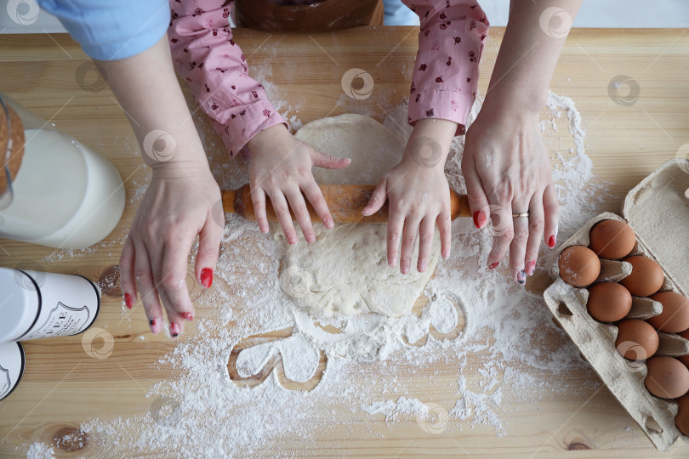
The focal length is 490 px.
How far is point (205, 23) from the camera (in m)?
0.52
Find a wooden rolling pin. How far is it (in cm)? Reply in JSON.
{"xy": [337, 203], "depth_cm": 50.7}
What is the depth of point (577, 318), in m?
0.52
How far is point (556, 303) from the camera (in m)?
0.52
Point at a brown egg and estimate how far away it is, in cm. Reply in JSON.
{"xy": [608, 302], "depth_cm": 50.3}
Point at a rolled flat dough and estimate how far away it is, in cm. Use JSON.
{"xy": [351, 245], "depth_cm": 54.7}
